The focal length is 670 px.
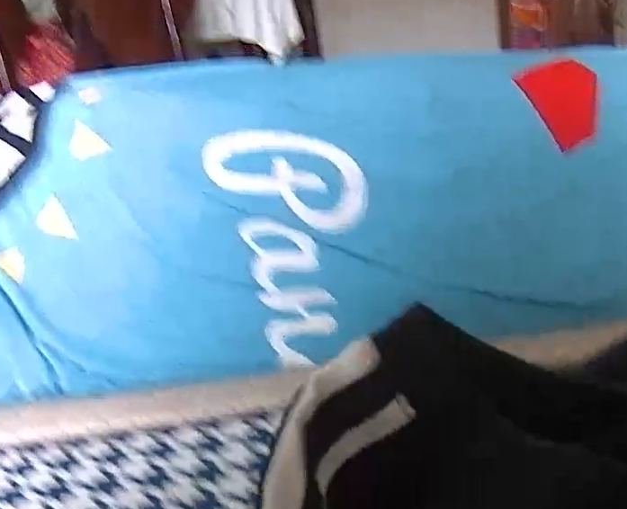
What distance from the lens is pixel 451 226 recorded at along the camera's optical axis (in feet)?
1.21

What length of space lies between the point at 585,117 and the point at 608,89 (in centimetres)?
2.9

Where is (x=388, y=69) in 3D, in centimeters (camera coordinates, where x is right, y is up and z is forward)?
(4.3, 10.8, 37.6)

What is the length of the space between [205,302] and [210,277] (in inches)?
0.54

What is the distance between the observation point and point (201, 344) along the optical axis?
0.35m

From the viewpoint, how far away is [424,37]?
3.82 metres

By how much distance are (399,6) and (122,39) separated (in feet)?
8.56

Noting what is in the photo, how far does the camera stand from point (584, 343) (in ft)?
1.18

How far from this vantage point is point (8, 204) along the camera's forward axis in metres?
0.34

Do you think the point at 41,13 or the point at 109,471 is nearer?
the point at 109,471

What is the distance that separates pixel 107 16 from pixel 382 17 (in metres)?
2.59

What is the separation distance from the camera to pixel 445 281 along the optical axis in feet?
1.21

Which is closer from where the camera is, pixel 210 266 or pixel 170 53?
pixel 210 266

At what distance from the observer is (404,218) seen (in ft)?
1.20

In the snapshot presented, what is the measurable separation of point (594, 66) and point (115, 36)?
4.521 feet

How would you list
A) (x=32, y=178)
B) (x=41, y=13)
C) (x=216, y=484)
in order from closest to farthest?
(x=216, y=484) → (x=32, y=178) → (x=41, y=13)

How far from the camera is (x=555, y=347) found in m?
0.36

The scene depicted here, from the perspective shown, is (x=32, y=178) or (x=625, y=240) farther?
(x=625, y=240)

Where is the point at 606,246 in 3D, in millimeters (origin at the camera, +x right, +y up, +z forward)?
(177, 10, 380)

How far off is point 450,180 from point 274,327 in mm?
127

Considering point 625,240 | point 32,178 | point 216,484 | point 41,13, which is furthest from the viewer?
point 41,13

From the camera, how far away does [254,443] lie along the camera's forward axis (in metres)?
0.31

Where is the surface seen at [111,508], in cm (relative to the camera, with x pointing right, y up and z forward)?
(-9.0, -11.0, 27.0)
